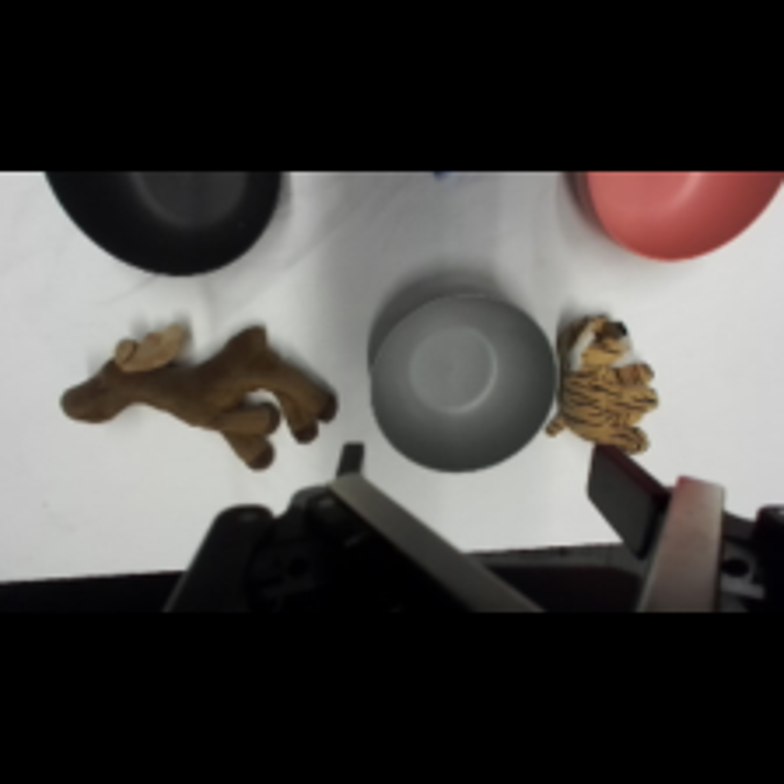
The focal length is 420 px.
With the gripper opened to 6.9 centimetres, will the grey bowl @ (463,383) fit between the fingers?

No

